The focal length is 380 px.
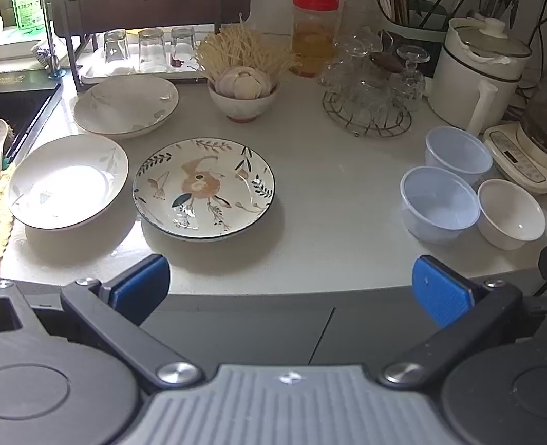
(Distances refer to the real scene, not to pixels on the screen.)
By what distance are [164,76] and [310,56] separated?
0.993 feet

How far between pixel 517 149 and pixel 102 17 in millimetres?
848

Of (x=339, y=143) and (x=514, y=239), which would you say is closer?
(x=514, y=239)

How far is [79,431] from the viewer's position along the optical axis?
46 millimetres

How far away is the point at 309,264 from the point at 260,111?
278 millimetres

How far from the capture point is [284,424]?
5.2 centimetres

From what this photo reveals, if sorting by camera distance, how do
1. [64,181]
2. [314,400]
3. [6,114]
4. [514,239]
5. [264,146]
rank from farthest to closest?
[6,114] → [264,146] → [64,181] → [514,239] → [314,400]

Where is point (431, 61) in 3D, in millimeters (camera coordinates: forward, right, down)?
(740, 347, -345)

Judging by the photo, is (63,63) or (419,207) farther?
(63,63)

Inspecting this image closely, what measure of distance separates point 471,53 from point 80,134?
67.4 centimetres

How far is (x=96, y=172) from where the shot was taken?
0.533 meters

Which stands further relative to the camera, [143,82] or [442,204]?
[143,82]

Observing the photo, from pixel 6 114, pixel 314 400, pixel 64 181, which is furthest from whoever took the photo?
pixel 6 114

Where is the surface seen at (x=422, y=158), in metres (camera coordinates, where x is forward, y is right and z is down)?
(0.622, 0.255, -0.106)

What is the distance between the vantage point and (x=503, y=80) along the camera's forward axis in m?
0.579

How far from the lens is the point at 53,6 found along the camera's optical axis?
0.551 metres

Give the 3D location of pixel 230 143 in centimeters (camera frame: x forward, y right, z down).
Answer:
(55.4, -6.4, -11.5)

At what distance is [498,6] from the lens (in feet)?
2.097

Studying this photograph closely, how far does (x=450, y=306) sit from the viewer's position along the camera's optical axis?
0.108m

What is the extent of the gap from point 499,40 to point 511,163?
23.6 cm

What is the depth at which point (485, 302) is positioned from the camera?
88mm

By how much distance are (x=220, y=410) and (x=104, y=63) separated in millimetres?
822

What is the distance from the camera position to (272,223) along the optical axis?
0.505 metres
